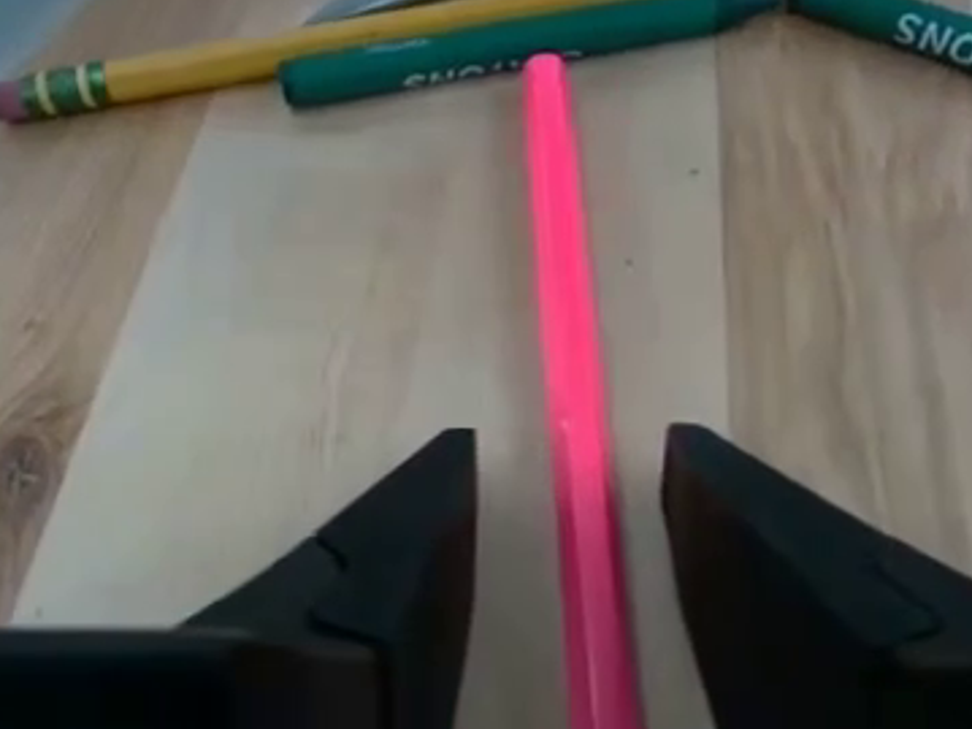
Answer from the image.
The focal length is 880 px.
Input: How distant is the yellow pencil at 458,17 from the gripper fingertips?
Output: 8.6 cm
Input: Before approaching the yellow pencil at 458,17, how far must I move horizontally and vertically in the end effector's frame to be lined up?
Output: 1.7 cm left and 5.2 cm up
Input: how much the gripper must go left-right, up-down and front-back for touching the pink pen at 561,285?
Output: 0.1 cm left, 1.7 cm up and 2.3 cm forward
